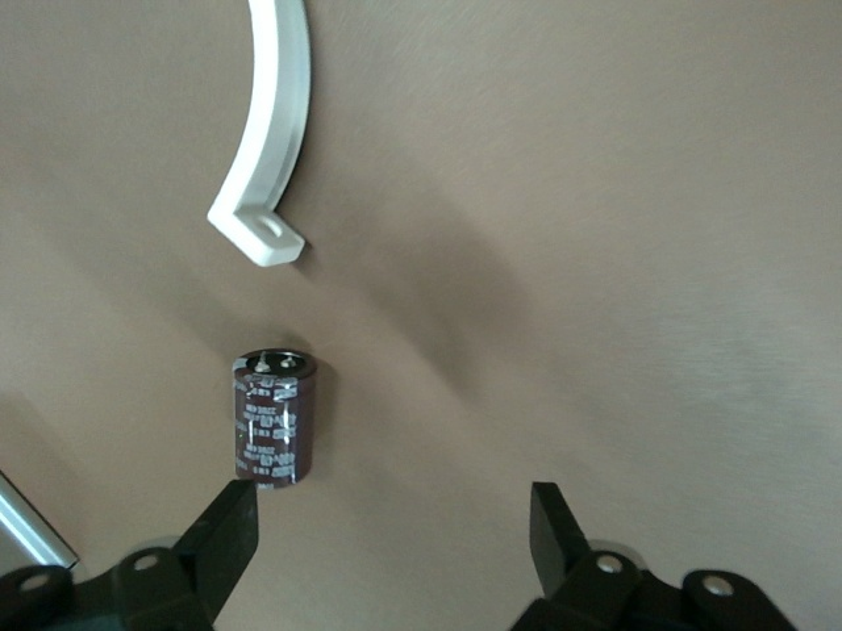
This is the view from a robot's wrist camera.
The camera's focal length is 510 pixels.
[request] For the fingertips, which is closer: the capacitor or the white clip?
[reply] The capacitor
